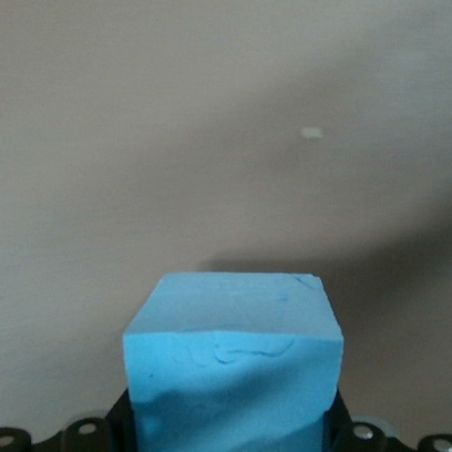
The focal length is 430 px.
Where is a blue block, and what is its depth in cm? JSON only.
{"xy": [233, 356], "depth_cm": 11.5}
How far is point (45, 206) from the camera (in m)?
0.192
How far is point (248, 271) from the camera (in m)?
0.201
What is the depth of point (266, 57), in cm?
20.0
